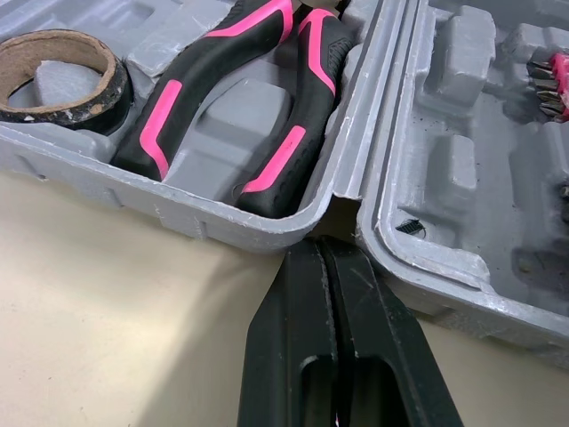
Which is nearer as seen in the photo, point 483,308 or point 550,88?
point 483,308

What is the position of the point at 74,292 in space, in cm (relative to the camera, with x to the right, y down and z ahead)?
(-5.7, 2.1, 9.2)

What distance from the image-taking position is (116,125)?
0.102m

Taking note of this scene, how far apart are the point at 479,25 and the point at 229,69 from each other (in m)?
0.110

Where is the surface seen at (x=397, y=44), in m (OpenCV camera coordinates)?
(0.040, -0.061, 0.126)

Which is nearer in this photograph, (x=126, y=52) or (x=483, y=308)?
(x=483, y=308)

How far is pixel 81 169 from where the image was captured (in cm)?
7.9

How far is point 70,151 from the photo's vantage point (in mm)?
79

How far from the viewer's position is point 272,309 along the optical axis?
0.070 metres

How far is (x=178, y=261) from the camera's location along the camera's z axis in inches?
3.89

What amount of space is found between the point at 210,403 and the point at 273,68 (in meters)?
0.113

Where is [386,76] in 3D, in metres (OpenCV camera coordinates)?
(0.032, -0.045, 0.114)

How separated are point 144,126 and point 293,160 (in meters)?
0.039

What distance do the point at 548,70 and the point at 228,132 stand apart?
0.136 m

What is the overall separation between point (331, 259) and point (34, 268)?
8.0cm

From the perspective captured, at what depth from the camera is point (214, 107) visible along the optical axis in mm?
111

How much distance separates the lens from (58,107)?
0.294ft

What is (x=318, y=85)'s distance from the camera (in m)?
0.109

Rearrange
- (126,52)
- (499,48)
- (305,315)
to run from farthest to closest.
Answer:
1. (499,48)
2. (126,52)
3. (305,315)

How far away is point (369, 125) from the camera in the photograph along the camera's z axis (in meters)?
0.099

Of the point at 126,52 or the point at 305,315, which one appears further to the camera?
the point at 126,52

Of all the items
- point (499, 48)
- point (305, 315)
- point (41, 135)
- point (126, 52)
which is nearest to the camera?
point (305, 315)

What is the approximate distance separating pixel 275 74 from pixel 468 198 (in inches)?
3.15
